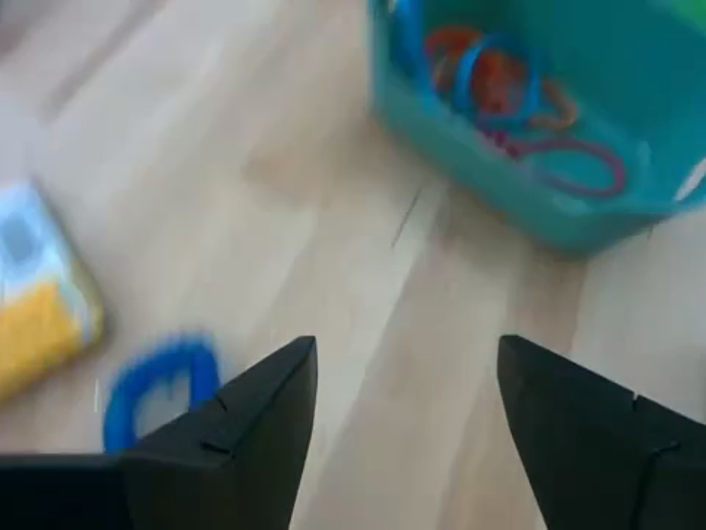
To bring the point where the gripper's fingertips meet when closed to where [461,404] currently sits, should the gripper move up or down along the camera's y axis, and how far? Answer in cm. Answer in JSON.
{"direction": "down", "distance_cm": 3.3}

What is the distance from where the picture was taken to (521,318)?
19.8cm

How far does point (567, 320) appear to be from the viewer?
199 millimetres

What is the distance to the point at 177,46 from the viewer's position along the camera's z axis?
9.53 inches

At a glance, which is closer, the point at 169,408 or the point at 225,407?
the point at 225,407

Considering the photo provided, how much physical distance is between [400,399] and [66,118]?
0.19 m

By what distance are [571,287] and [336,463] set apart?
0.12 metres

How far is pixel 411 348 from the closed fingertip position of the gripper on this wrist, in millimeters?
81

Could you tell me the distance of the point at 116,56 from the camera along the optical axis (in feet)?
0.77

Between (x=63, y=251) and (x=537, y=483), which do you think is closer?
(x=537, y=483)

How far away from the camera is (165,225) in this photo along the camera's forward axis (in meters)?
0.20

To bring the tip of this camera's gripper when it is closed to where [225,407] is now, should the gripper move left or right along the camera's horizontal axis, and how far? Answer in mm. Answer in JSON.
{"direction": "left", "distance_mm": 33}

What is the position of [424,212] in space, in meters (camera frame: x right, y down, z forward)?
(0.032, -0.023, 0.215)

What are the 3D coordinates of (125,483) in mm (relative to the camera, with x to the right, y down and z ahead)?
(-17, 16, 36)

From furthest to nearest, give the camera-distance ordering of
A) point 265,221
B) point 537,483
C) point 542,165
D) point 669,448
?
point 542,165 → point 265,221 → point 537,483 → point 669,448

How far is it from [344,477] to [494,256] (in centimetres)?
11.0

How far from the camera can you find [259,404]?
72mm

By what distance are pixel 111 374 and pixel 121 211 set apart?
68 mm

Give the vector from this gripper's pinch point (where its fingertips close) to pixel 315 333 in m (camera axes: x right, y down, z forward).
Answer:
(-0.028, 0.007, 0.079)

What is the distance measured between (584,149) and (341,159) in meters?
0.12

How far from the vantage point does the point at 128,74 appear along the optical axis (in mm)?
232

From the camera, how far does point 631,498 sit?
6.2 centimetres

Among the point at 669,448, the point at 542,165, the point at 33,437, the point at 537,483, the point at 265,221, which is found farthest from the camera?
the point at 542,165

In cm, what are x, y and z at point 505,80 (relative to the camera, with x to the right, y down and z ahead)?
(7.6, -9.2, 23.6)

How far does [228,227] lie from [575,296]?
0.501ft

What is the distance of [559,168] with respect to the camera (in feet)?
0.74

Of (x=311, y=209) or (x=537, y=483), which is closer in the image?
(x=537, y=483)
